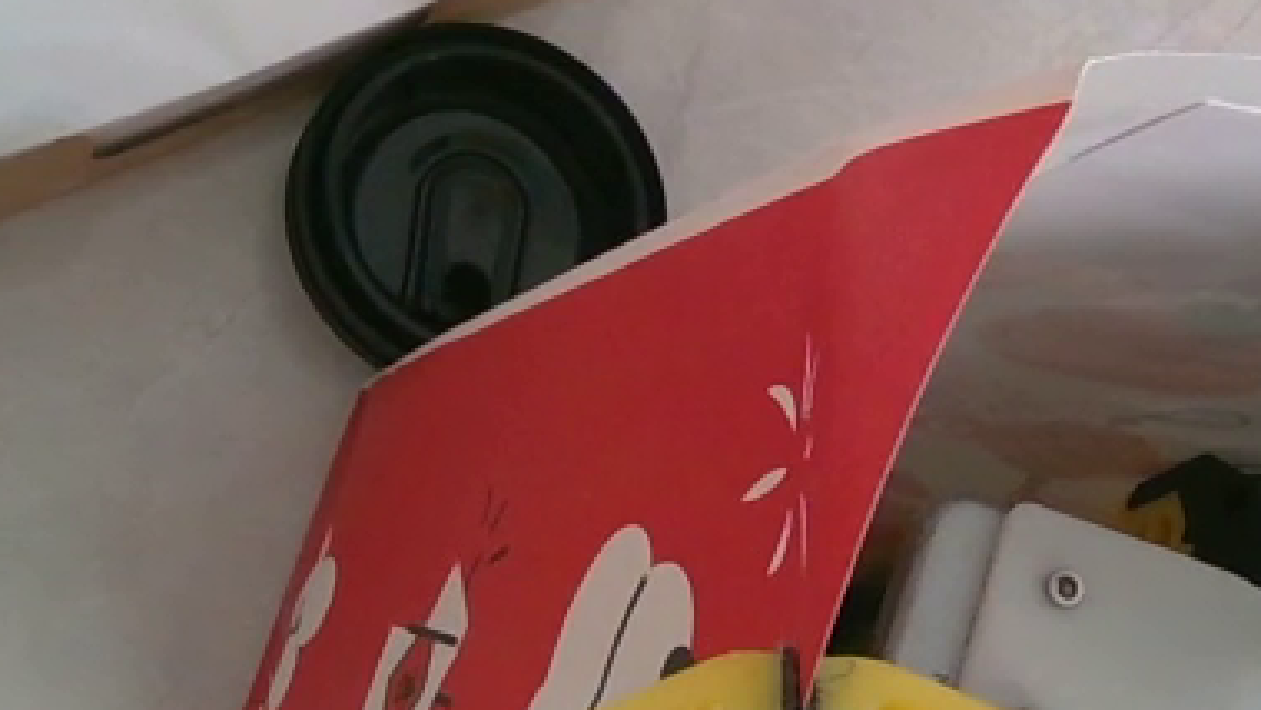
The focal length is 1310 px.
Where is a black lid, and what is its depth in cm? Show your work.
Pixel: (469, 160)
Opposite edges: (292, 251), (608, 88)
Size in pixels = sqrt((608 - 292)**2 + (251 - 88)**2) = 356 px
Actual size ~ 8.8 cm
Distance from the camera = focal length * actual size / size in pixels = 1310 * 8.8 / 356 = 32.4 cm
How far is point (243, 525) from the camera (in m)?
0.300
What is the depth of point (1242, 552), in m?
0.228
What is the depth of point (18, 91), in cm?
25.9
